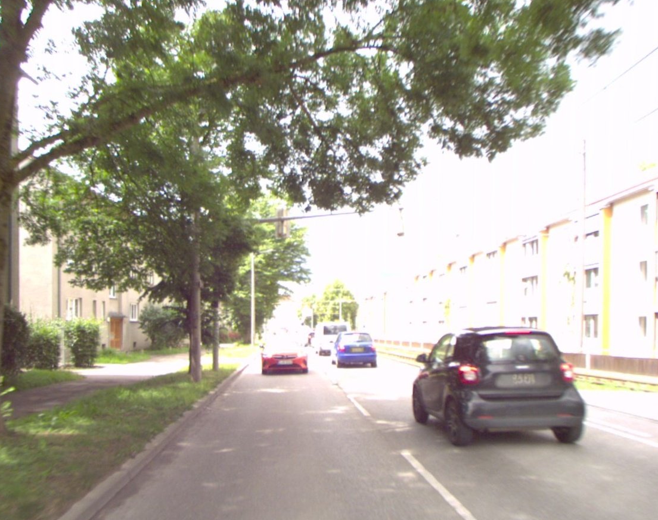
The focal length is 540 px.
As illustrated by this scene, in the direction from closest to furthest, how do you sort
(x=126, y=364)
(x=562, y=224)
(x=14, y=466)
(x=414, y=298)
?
1. (x=14, y=466)
2. (x=126, y=364)
3. (x=562, y=224)
4. (x=414, y=298)

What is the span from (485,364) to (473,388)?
0.36 meters

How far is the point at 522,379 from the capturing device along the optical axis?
643 centimetres

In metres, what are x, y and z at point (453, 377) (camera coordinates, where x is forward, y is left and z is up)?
(7.01, -1.59, -1.55)

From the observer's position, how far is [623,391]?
47.0 ft

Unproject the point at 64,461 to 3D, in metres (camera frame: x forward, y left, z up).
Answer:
(5.66, 3.00, -2.27)

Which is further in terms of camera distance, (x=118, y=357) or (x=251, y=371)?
(x=118, y=357)

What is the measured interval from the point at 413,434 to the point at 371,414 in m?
1.96

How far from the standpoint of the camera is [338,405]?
11505 mm

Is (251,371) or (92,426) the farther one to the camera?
(251,371)

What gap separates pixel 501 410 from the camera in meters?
6.36

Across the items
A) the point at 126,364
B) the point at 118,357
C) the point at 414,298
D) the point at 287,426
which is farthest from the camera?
the point at 414,298

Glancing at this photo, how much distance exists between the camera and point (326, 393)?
539 inches

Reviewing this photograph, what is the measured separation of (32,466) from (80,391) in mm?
8239

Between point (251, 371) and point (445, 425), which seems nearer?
point (445, 425)

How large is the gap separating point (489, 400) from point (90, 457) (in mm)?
4727

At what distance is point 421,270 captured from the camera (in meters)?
71.1

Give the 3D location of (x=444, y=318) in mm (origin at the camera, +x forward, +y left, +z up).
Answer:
(56569, -11605, -6305)

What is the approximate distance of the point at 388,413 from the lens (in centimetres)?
1039

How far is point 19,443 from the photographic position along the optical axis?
6320 millimetres

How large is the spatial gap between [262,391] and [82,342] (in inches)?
428

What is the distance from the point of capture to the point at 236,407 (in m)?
11.6

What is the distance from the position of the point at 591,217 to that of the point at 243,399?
24677 millimetres
